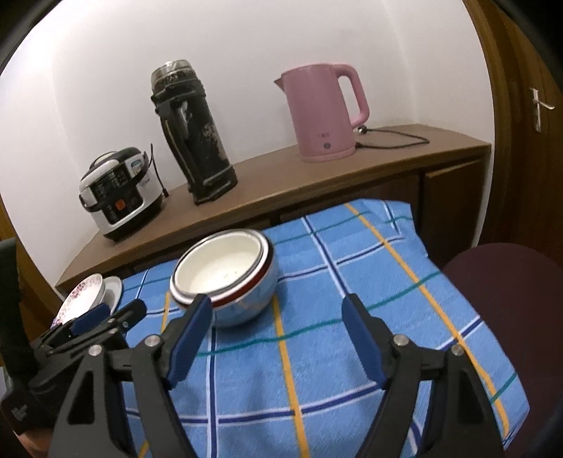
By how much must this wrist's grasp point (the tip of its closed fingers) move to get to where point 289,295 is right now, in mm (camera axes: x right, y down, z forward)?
(16, 25, 112)

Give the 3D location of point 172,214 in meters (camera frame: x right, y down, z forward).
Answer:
(-0.237, -0.062, 0.461)

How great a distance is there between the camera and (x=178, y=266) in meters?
0.24

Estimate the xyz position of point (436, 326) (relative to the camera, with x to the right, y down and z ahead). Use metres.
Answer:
(0.152, 0.080, 0.149)

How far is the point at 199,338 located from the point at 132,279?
0.38 meters

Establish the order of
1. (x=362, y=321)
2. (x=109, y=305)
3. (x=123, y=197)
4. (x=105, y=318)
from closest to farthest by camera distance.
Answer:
1. (x=362, y=321)
2. (x=105, y=318)
3. (x=109, y=305)
4. (x=123, y=197)

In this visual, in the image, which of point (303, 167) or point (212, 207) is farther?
point (303, 167)

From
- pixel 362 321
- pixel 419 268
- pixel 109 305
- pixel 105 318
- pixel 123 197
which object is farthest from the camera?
pixel 123 197

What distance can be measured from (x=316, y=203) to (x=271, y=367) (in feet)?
0.97

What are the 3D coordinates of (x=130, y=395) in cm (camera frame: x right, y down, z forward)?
(-17.1, 18.3, 16.2)

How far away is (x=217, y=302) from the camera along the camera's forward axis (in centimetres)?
17.5

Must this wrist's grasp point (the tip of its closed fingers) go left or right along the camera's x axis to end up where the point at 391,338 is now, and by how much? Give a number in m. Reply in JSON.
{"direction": "right", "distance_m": 0.046}

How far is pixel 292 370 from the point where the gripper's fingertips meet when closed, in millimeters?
88

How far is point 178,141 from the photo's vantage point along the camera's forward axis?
0.35m

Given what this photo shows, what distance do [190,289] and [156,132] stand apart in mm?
648

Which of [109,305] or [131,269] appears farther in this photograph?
[131,269]

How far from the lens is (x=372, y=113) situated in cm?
64.9

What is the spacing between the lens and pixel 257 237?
24.1 cm

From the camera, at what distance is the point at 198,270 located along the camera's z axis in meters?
0.26

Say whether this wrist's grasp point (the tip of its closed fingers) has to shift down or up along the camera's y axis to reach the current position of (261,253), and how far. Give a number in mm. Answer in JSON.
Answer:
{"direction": "up", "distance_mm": 25}

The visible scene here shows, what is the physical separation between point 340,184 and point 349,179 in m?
0.02

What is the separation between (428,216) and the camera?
0.43 metres

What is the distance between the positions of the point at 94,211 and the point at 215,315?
0.45 meters

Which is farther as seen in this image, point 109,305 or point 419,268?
point 109,305

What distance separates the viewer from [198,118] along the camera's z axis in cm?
36.8

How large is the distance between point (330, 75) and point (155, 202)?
0.52 meters

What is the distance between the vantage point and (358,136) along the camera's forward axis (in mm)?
582
